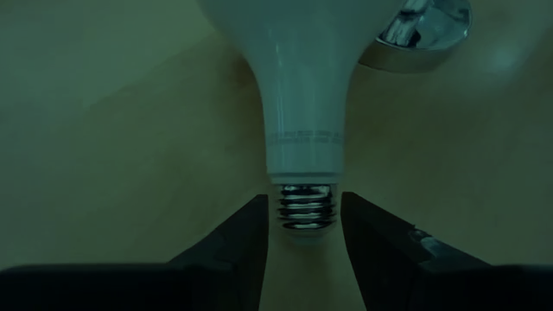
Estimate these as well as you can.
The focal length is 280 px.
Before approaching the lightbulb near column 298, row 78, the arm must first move 0.003m left and 0.048m up.
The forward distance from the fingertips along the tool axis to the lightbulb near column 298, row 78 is 0.009m.
